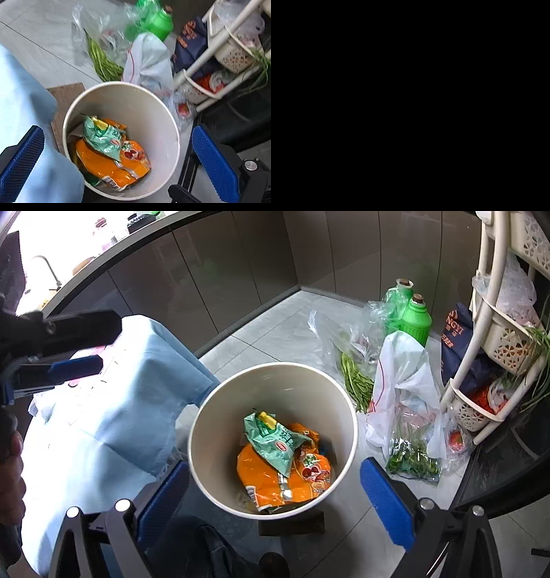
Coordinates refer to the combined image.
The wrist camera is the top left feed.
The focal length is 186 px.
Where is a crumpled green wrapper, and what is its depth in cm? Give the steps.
Pixel: (102, 136)
Edges: (96, 150), (109, 124)
Apparent span = √((109 − 96)² + (150 − 124)²) = 29 px
Actual span ≈ 5.5 cm
Distance from the camera = focal length × actual span / apparent span = 186 × 5.5 / 29 = 35.3 cm
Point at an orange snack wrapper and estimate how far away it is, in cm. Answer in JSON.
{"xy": [99, 164], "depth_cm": 31.0}
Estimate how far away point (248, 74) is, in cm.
61.5
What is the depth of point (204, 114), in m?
0.89
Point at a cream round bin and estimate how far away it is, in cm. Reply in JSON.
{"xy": [148, 116], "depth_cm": 36.2}
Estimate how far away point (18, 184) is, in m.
0.07
